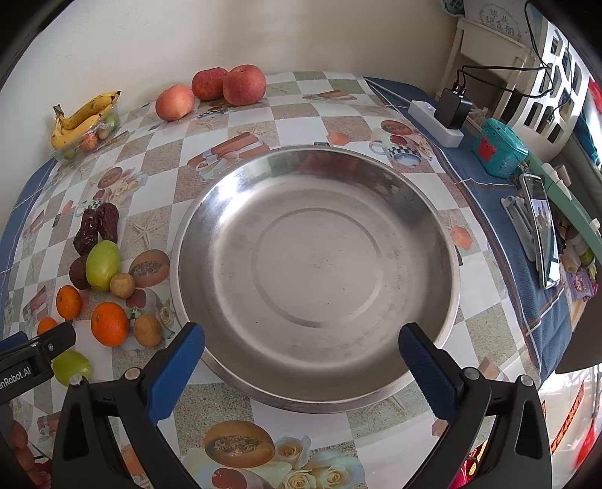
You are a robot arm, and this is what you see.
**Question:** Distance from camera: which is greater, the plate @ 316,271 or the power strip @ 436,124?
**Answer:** the power strip

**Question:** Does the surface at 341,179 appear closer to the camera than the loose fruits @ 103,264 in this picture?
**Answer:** no

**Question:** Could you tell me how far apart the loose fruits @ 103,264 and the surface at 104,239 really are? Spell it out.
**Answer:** five centimetres

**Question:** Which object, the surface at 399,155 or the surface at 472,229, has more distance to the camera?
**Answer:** the surface at 399,155

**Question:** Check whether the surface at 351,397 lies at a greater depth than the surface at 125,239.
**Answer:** no

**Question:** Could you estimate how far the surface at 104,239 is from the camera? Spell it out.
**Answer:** eighteen centimetres

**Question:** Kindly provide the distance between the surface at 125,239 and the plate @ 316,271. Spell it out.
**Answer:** twenty centimetres

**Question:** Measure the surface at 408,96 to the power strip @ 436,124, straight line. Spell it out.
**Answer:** seventeen centimetres

